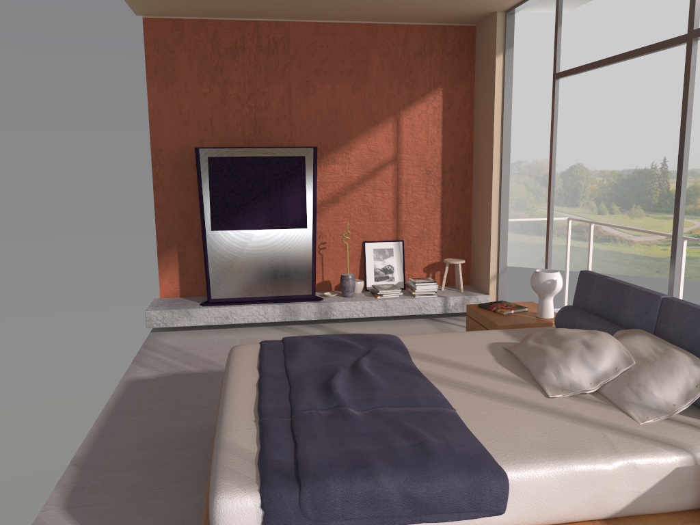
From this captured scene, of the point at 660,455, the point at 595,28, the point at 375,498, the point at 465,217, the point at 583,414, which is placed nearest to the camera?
the point at 375,498

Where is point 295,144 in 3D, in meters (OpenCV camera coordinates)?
(-0.58, -1.26, 6.49)

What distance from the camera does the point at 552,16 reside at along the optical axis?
21494 mm

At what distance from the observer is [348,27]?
6.39 m

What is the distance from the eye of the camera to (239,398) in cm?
292

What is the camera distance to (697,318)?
2.98 meters

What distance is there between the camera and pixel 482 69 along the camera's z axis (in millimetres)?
6465

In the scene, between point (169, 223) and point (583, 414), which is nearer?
point (583, 414)

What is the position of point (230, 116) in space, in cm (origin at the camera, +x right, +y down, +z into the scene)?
(-125, -153, 635)

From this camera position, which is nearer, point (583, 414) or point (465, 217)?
point (583, 414)

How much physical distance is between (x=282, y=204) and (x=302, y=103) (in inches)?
45.1

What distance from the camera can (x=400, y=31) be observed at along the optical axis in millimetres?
6479

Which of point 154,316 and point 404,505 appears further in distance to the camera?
point 154,316

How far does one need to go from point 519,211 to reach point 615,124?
4.47 meters

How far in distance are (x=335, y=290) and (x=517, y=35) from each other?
1874 centimetres

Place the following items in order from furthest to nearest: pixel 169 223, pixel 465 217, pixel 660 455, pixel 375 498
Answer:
pixel 465 217 → pixel 169 223 → pixel 660 455 → pixel 375 498

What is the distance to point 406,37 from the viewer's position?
6.50m

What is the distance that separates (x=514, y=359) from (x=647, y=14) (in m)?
20.7

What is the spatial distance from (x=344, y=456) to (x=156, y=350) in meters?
3.77

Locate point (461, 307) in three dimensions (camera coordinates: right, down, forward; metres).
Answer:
(1.19, 0.48, 6.46)

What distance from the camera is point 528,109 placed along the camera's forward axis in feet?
73.4

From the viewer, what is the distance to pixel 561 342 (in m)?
3.19

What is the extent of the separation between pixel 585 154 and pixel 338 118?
1747cm
